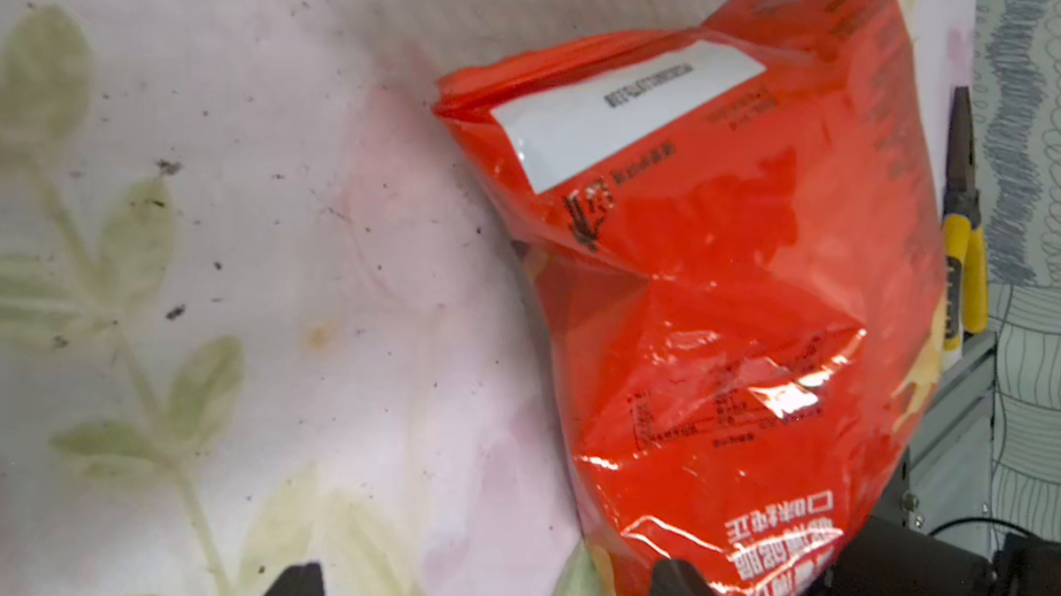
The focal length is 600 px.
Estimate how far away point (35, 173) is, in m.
0.112
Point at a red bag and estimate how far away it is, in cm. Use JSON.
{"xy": [707, 179], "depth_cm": 13.1}
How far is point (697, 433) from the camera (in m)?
0.163
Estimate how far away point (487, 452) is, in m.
0.181
